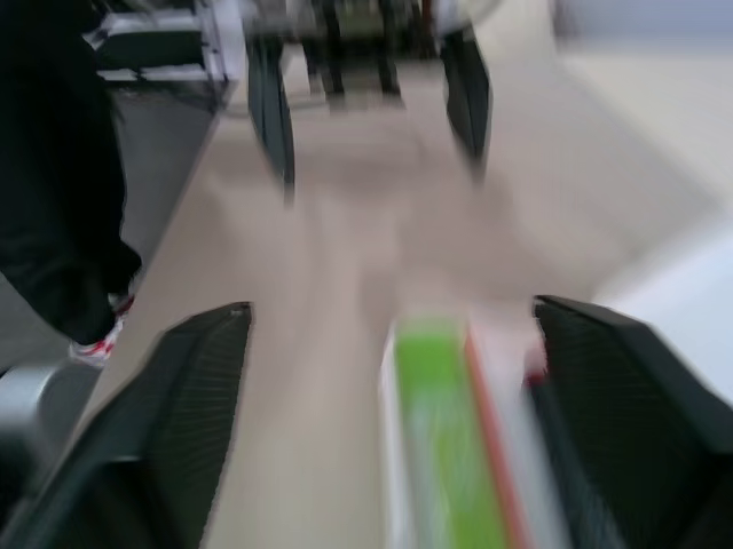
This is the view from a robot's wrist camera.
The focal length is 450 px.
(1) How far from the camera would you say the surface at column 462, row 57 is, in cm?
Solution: 20.0 cm
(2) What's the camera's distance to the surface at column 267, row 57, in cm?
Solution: 19.4 cm
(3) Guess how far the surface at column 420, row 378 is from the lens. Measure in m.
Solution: 0.202 m
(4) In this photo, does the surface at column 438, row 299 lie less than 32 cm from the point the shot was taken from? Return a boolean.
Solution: true
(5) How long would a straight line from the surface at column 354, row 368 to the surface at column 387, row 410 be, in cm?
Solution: 2.5 cm
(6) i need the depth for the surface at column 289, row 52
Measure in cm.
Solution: 19.7 cm
